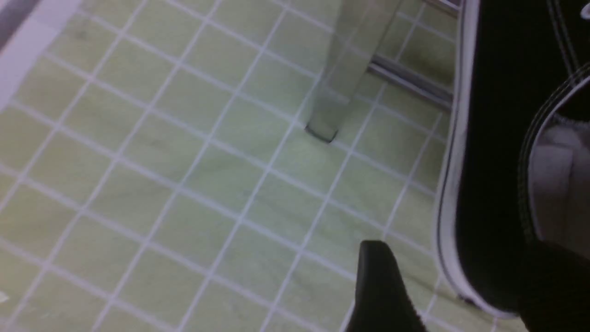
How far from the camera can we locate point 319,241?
291 mm

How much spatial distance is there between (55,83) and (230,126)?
12.8 centimetres

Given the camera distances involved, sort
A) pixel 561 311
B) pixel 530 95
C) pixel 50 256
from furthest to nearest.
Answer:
pixel 50 256 → pixel 530 95 → pixel 561 311

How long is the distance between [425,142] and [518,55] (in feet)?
0.42

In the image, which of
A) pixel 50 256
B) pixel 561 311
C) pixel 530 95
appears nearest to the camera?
pixel 561 311

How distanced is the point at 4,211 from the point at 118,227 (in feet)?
0.24

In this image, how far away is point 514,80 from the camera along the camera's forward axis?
0.615 ft

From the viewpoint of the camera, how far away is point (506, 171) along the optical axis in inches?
7.09

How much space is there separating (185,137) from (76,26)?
11.9cm

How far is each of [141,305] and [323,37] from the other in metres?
0.23

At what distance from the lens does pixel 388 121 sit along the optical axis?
31.4 centimetres

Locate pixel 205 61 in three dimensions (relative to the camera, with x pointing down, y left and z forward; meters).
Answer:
(-0.083, 0.069, 0.313)

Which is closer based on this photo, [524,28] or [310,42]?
[524,28]

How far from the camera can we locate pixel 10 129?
289 mm

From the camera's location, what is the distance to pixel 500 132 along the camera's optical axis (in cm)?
18.3

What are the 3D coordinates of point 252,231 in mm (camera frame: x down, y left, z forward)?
(42, 31, 288)

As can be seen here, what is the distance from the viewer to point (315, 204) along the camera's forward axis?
29.6 cm

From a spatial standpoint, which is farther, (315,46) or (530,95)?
(315,46)

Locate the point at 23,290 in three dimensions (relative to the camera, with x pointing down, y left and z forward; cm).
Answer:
(7.6, 17.5, 26.6)

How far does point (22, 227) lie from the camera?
27.5 centimetres

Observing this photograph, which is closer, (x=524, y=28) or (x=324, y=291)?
(x=524, y=28)

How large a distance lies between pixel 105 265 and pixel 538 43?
0.28 m

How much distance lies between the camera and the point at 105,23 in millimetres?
313
